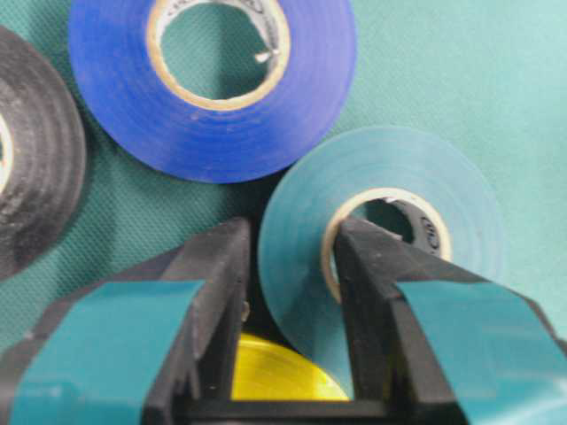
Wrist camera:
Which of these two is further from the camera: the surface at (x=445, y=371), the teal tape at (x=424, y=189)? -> The teal tape at (x=424, y=189).
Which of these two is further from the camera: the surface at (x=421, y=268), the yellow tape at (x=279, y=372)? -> The yellow tape at (x=279, y=372).
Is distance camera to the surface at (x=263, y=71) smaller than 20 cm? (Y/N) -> Y.
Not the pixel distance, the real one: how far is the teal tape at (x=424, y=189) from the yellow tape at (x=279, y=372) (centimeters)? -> 6.3 cm.
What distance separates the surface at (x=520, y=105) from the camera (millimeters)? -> 183 mm.
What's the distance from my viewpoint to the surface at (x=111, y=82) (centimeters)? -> 14.2 cm.
